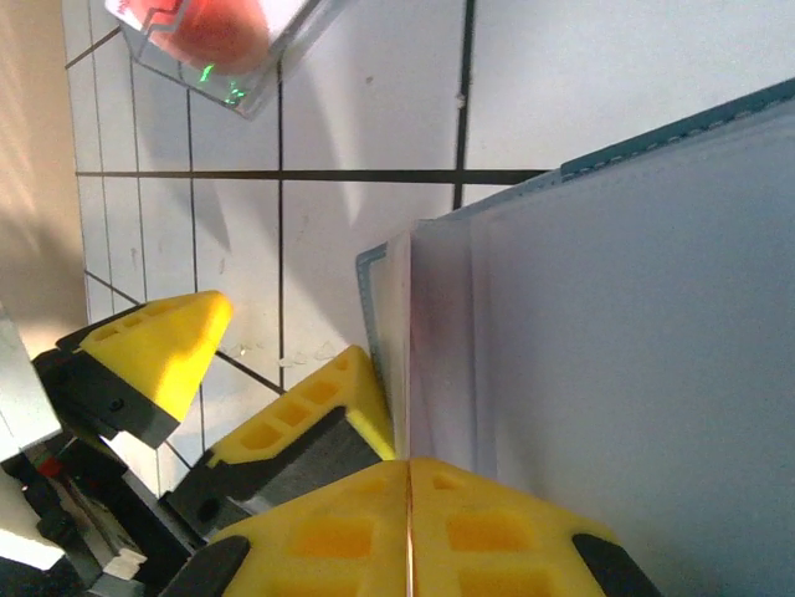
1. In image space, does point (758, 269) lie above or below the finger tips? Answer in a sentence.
In the image, point (758, 269) is above the finger tips.
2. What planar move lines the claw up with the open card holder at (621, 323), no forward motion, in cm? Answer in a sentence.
The move is 4.5 cm right and 2.3 cm up.
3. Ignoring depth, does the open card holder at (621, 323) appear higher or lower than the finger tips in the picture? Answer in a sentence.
In the picture, the open card holder at (621, 323) appears higher than the finger tips.
